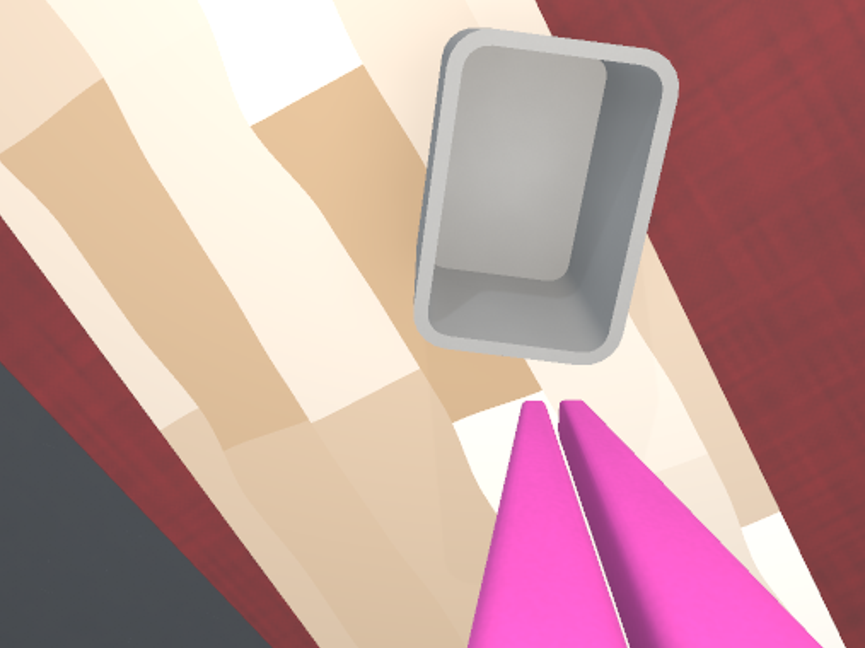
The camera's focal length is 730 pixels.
Looking at the fingertips, which is closer: the surface at 720,401 or the bin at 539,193?
=> bin
Q: in the end effector's frame, how should the end effector translate to align with the surface at 169,43 in millimetres? Just the number. Positive means right and up.
=> (-107, 52)
How much farther forward along the gripper's axis is the surface at 169,43 than the fingertips in millimetres? Just the number.
=> 160
